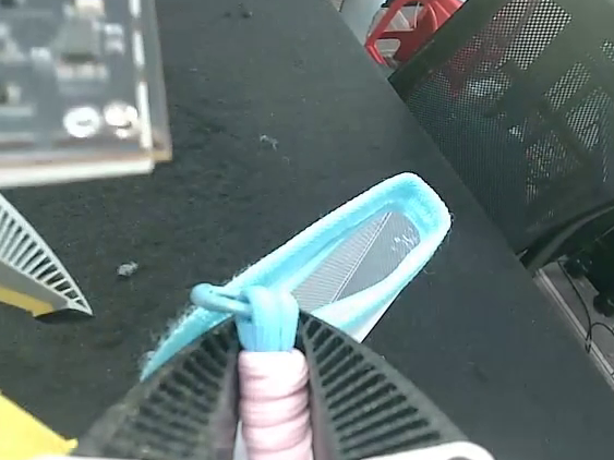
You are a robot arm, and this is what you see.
Give me the range from the camera to the spot at <461, 101>.
624 mm
Between the spot at <229, 106> and the spot at <48, 411>, what's closest to the camera?
The spot at <48, 411>
The spot at <532, 185> is how far from the camera?
641 mm
I'm checking: the spot at <542, 167> further than 1000 mm from the camera? Return a boolean.
False
What's the distance to the spot at <120, 192> from the camera position?
374 mm
Please report the distance between the lens and the spot at <385, 458>.
77 mm
Let me check the distance from the spot at <542, 167> to the spot at <48, 411>.
592 mm
